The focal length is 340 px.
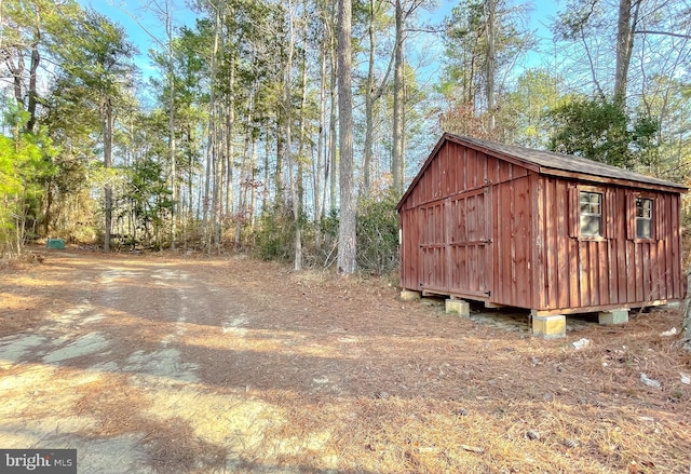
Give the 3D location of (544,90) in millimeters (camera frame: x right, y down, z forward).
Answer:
(11787, -8688, 19969)

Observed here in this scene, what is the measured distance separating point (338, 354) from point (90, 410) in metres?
2.54

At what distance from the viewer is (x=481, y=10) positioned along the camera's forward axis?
53.7 feet

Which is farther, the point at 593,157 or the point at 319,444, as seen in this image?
the point at 593,157

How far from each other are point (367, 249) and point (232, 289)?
4.94m

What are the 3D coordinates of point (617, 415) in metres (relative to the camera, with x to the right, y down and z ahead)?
(2.17, 1.42, 2.70)

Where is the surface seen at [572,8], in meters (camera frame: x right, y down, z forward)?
(7.84, -7.90, 11.65)

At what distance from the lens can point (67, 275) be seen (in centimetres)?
1005

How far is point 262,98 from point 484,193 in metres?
15.1

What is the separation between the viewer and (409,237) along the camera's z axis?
8.97 m

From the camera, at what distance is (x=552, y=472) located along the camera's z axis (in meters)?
2.07

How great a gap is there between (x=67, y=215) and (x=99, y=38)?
11022 millimetres

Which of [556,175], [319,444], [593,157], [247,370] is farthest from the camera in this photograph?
[593,157]

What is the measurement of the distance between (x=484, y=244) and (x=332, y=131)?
1142 centimetres

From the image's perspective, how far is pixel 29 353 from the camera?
4293mm

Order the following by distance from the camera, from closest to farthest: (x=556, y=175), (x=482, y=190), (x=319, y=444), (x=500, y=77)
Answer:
1. (x=319, y=444)
2. (x=556, y=175)
3. (x=482, y=190)
4. (x=500, y=77)

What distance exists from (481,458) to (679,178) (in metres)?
13.9

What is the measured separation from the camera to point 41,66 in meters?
17.4

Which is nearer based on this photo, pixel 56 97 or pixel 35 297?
pixel 35 297

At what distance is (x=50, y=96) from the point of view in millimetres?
18031

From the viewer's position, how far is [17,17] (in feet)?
48.6

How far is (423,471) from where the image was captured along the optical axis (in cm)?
209
